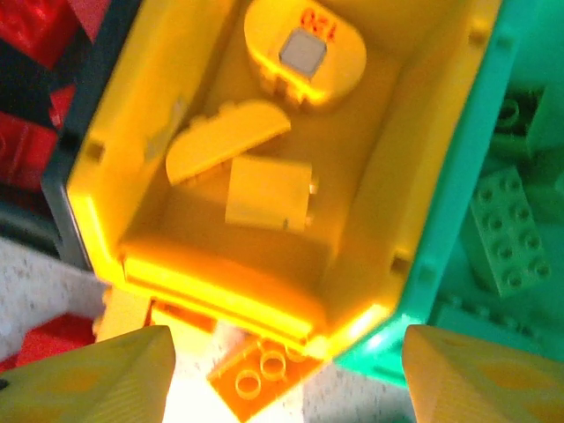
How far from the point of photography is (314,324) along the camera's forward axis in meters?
0.15

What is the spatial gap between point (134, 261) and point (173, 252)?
0.063ft

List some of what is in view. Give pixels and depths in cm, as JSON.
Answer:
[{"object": "yellow brick", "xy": [268, 193], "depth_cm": 16.4}, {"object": "yellow bin", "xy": [414, 168], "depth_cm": 12.8}]

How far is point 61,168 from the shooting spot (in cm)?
11.7

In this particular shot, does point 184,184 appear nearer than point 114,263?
No

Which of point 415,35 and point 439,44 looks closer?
point 439,44

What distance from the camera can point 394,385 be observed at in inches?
7.95

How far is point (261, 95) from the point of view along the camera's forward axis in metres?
0.19

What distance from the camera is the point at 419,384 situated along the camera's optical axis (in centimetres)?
8.3

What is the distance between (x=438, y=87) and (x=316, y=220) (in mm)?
92

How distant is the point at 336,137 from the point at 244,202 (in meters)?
0.07

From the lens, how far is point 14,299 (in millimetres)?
193

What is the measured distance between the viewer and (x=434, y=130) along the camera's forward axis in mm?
125

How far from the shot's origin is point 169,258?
0.16 meters

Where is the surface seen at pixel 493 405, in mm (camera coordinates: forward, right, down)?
(55, 34, 31)

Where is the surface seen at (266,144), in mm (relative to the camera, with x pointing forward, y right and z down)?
(173, -8, -36)

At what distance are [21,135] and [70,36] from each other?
6.4cm

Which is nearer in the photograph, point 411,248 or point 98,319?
point 411,248
